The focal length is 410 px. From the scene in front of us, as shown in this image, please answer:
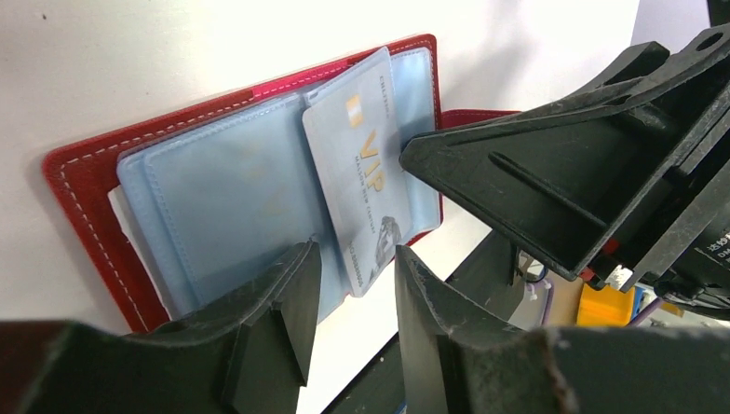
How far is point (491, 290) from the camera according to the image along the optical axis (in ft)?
1.172

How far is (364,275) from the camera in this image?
186mm

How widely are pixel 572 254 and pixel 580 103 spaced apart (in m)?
0.057

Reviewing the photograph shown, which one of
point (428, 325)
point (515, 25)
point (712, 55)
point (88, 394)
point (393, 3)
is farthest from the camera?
point (515, 25)

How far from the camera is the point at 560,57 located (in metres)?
0.332

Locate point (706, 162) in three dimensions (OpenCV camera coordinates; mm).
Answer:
(118, -15, 137)

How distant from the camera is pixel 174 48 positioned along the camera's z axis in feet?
0.353

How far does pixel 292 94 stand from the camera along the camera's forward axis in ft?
0.442

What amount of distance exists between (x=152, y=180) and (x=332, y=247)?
7.8 cm

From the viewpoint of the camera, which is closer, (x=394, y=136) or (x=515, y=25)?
(x=394, y=136)

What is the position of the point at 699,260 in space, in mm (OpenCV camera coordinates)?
(131, 21, 155)

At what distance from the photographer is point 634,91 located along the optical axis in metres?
0.139

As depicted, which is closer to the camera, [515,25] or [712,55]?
[712,55]

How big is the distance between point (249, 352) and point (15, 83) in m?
0.078

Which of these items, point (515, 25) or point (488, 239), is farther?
point (488, 239)

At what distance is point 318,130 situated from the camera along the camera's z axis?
0.142 metres

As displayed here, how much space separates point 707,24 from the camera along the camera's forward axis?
19.15 inches

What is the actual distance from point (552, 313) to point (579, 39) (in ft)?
1.297

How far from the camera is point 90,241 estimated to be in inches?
4.08

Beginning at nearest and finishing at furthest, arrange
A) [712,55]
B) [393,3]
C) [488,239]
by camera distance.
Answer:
[712,55], [393,3], [488,239]

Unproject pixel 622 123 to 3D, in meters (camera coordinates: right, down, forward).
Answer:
(0.092, -0.030, 0.143)

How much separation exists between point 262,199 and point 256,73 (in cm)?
4.0

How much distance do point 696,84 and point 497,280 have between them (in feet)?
0.823
